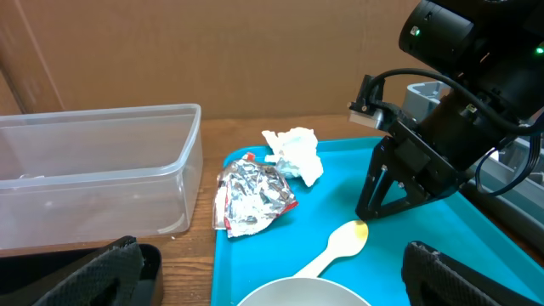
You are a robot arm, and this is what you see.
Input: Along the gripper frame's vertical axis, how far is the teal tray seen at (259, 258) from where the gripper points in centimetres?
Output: down: 15.4 cm
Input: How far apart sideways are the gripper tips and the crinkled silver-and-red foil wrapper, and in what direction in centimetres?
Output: left: 2.2 cm
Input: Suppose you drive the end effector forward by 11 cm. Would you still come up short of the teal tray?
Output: yes
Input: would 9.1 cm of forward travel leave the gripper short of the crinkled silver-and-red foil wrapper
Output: yes
